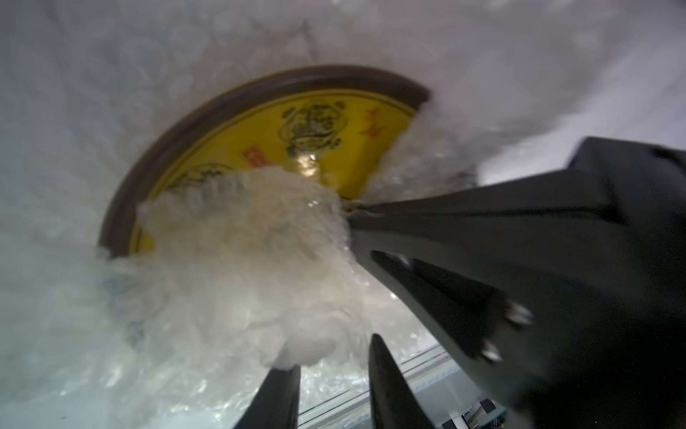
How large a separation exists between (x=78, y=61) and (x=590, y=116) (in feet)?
0.735

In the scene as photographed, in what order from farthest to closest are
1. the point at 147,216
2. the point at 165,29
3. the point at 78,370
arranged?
the point at 78,370 > the point at 147,216 > the point at 165,29

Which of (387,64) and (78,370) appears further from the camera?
(78,370)

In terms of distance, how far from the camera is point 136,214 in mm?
82

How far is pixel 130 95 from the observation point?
65 mm

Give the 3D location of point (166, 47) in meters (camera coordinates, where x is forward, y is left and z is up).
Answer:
(0.063, 0.045, 0.040)

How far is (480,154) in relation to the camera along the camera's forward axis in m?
0.124

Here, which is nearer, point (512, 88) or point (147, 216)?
point (147, 216)

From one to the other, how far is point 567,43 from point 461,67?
0.185 feet

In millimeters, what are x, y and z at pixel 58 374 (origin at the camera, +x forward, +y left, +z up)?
(105, 123, -67)

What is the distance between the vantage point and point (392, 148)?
103mm

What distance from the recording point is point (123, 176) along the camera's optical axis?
0.245ft

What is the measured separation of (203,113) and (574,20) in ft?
0.496

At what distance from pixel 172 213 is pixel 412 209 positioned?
0.086 metres

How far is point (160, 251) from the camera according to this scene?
0.293 ft

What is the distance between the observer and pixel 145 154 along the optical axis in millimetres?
74

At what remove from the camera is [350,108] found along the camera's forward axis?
0.286 feet

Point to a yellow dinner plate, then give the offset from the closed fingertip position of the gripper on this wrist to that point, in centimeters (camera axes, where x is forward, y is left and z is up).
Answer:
[326, 148], offset (-0.3, 0.5, 7.3)
